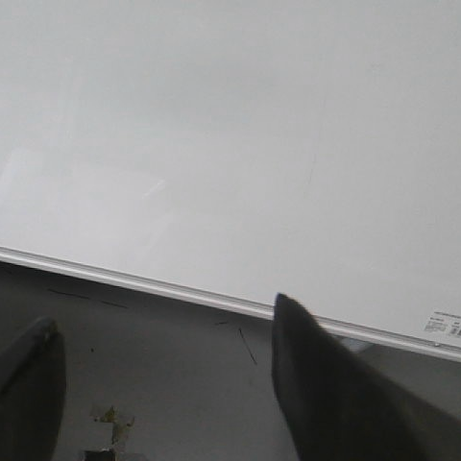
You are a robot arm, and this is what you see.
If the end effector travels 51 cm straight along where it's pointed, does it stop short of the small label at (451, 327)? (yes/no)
No
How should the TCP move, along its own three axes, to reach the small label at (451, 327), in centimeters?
Move the gripper 26.8 cm to the right, 18.3 cm down and 29.0 cm forward.
